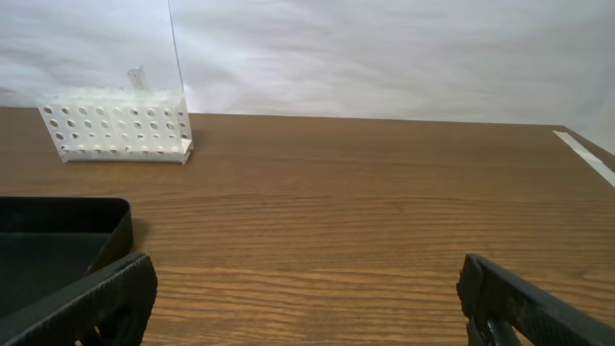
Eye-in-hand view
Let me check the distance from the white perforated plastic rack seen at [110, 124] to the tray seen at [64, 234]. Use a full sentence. The distance from the white perforated plastic rack seen at [110, 124] to the tray seen at [64, 234] is 0.166 m.
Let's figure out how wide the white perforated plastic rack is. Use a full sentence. The physical width of the white perforated plastic rack comes out to 0.101 m.
